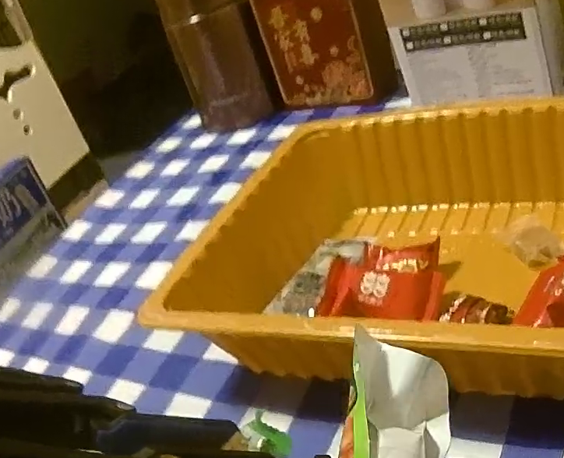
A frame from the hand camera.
less depth (the surface at (x=253, y=138) vs the surface at (x=448, y=238)): the surface at (x=448, y=238)
camera range to the surface at (x=178, y=267): 326 mm
the surface at (x=431, y=60) depth estimate: 494 mm
viewer distance to the surface at (x=468, y=7): 446 mm
farther one between the surface at (x=360, y=113) and the surface at (x=101, y=76): the surface at (x=101, y=76)
est. distance the surface at (x=360, y=113) to the surface at (x=253, y=138): 115 mm
